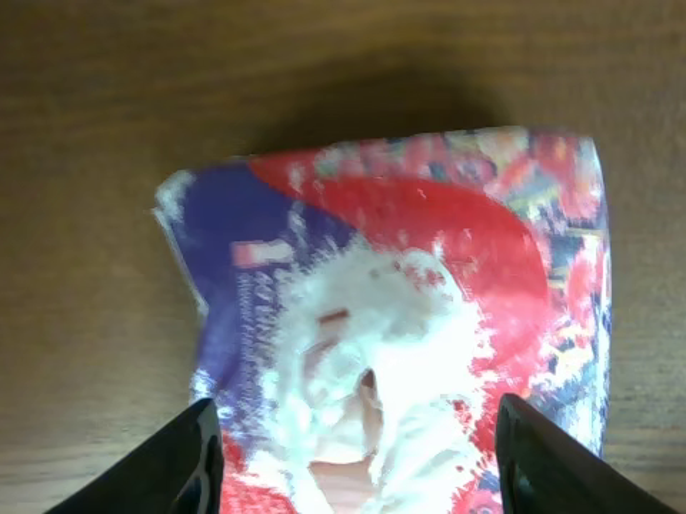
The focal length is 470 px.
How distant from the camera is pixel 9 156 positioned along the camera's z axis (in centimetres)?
20.1

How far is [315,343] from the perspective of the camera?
0.390ft

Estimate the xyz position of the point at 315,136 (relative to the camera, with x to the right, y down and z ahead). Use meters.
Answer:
(-0.010, -0.045, 0.174)

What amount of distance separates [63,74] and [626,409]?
0.839 feet

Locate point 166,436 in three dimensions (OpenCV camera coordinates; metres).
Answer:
(-0.029, 0.029, 0.076)

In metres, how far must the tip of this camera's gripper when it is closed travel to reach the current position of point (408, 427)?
0.029

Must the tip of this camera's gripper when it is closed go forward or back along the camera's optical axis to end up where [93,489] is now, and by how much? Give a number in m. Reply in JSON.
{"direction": "back", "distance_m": 0.034}

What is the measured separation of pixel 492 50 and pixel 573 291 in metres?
0.092

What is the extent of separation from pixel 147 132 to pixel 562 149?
0.503ft

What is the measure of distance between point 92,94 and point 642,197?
0.212 m

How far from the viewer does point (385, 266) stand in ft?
0.371

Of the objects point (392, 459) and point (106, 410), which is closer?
point (392, 459)

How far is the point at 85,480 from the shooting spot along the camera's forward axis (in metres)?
0.221

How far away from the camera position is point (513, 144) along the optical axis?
11.1 cm

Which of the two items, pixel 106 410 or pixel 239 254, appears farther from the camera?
pixel 106 410

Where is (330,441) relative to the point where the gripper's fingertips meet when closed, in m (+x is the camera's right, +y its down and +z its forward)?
(-0.006, 0.015, 0.027)

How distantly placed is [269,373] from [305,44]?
0.118 metres

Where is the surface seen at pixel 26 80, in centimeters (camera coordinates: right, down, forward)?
(-12.9, -7.2, 19.3)

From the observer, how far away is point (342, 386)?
119 mm

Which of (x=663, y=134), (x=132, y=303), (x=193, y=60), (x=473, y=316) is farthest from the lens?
(x=132, y=303)

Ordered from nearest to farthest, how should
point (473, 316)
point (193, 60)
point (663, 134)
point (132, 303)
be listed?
point (473, 316), point (663, 134), point (193, 60), point (132, 303)

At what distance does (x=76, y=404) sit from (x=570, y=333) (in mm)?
211

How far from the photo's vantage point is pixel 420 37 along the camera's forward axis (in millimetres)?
162

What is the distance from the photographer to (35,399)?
0.720ft

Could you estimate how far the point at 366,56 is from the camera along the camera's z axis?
6.55 inches

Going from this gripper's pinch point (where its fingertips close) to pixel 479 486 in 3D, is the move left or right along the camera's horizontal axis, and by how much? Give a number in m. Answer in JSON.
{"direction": "right", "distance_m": 0.033}

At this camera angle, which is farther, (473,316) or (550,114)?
(550,114)
